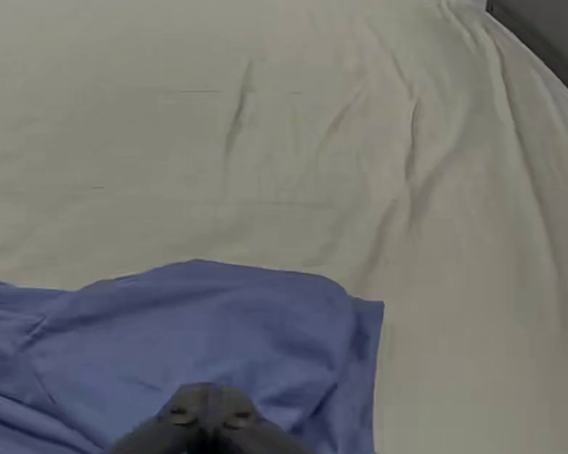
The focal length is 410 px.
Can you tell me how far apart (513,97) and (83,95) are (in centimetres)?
68.8

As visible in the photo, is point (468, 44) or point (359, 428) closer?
point (359, 428)

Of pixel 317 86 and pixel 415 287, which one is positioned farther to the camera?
pixel 317 86

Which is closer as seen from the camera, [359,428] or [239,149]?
[359,428]

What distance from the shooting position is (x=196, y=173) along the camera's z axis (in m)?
0.43

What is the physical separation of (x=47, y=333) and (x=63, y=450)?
0.294 feet

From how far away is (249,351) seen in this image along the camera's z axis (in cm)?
23.8

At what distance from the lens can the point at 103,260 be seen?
13.48 inches

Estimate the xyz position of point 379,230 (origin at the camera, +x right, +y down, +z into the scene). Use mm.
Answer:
(92, 3, 392)

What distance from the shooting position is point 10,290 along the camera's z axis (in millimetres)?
296

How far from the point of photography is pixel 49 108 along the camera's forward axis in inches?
20.48

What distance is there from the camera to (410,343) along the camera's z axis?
31.2 centimetres

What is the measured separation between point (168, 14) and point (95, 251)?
0.68 meters

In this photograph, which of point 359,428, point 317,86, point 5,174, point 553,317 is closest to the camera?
point 359,428

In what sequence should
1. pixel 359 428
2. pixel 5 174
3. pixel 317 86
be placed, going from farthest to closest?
1. pixel 317 86
2. pixel 5 174
3. pixel 359 428

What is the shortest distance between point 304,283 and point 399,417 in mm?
120

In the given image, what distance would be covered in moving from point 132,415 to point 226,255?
18.4cm

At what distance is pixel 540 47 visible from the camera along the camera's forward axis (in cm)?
79.8

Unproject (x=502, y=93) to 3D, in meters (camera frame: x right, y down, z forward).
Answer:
(0.372, -0.216, 0.620)

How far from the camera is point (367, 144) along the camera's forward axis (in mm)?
485

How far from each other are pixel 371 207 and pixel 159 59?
44.8 cm

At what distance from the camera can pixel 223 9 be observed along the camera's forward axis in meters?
0.83

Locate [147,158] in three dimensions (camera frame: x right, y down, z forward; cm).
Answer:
(-15.2, -7.7, 44.5)
